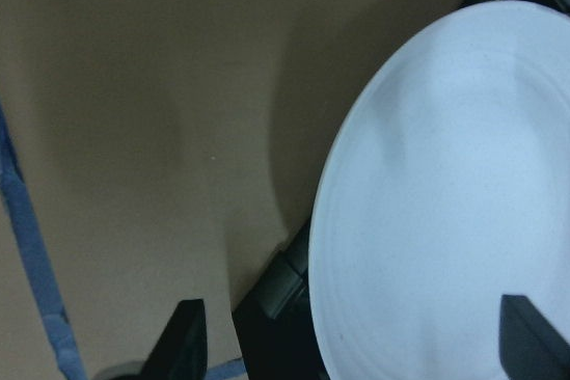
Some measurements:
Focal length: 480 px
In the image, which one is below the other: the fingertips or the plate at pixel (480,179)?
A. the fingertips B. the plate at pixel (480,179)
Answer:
A
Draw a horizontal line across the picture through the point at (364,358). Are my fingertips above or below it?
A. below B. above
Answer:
B
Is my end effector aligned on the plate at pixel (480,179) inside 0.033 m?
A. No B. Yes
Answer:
A
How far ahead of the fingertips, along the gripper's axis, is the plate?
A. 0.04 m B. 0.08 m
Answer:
B
